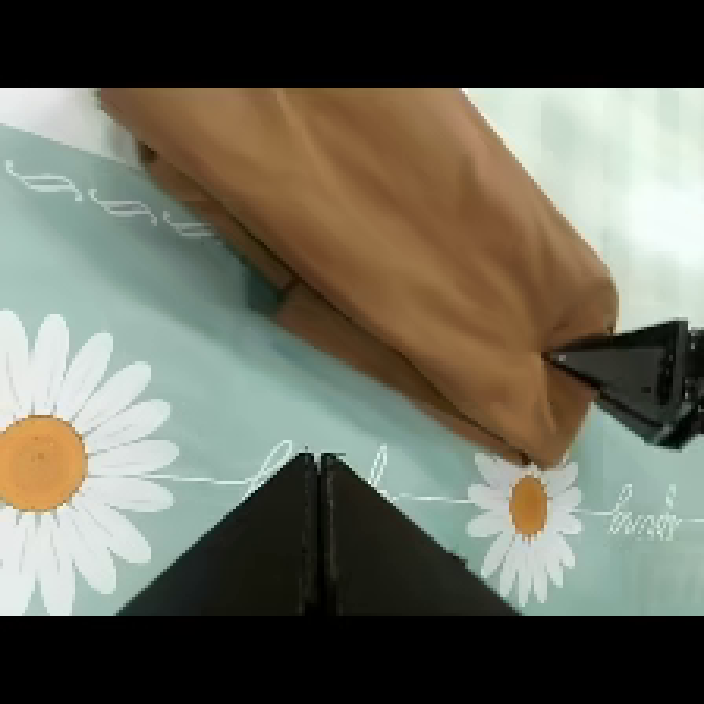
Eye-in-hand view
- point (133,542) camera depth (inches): 12.7
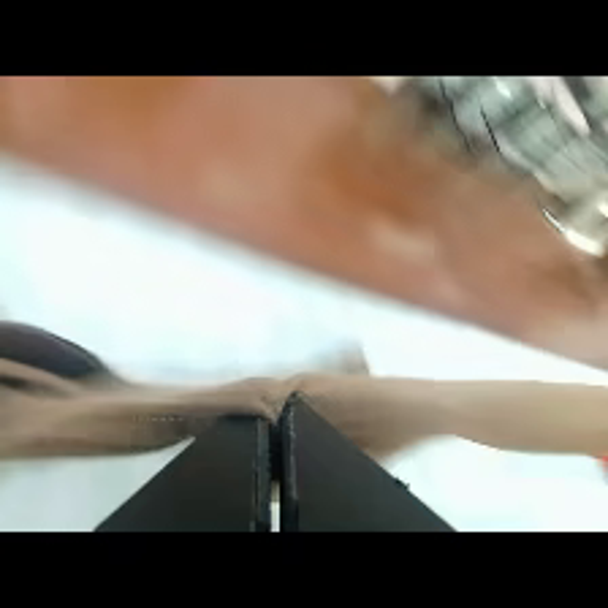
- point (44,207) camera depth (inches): 25.1
